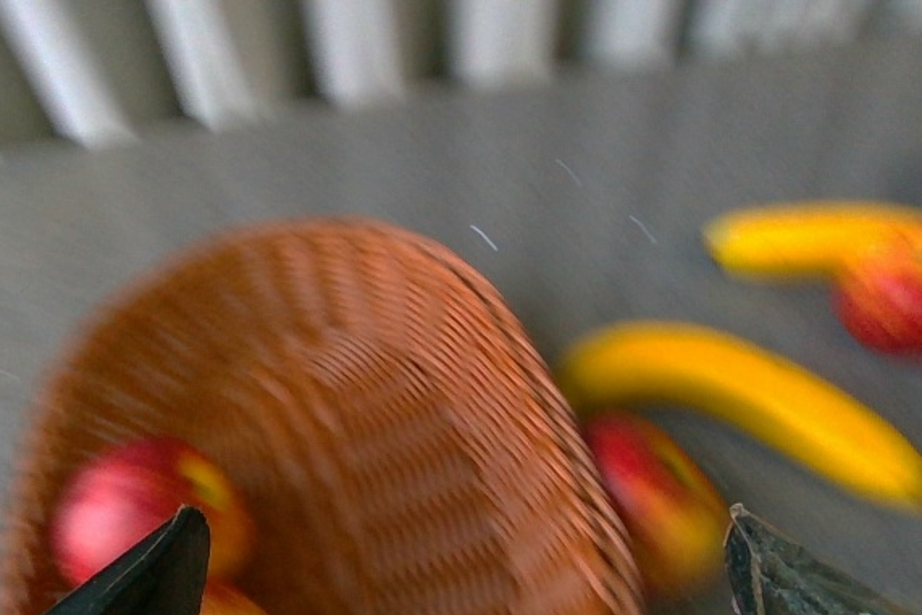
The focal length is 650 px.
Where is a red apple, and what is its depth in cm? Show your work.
Pixel: (134, 488)
Endpoints: (55, 515), (240, 503)
Span in the image = sqrt((240 - 55)**2 + (515 - 503)**2) = 185 px
Physical span ~ 6.8 cm
Distance from the camera = focal length * physical span / span in the image = 650 * 6.8 / 185 = 23.9 cm
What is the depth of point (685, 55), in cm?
52.5
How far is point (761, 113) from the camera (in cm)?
48.0
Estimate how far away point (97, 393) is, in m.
0.279
